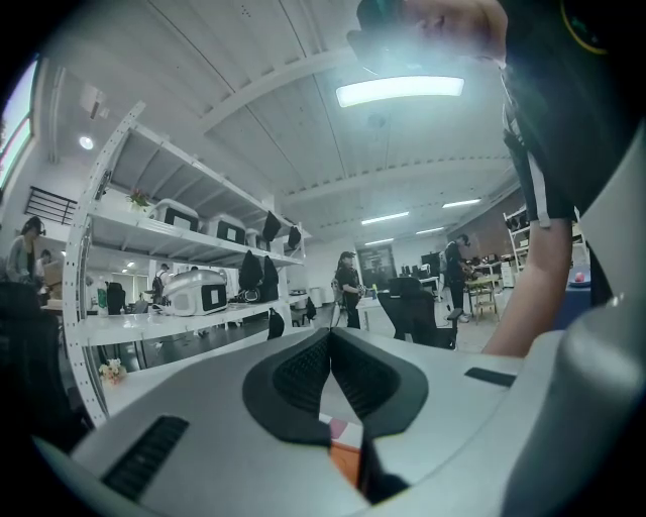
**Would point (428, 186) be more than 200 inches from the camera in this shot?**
Nope.

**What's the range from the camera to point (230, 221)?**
99 centimetres.

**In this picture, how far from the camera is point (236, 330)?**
294 centimetres.

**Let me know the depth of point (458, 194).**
320 centimetres.

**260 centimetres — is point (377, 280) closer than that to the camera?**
Nope.

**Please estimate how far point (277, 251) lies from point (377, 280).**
445 centimetres.

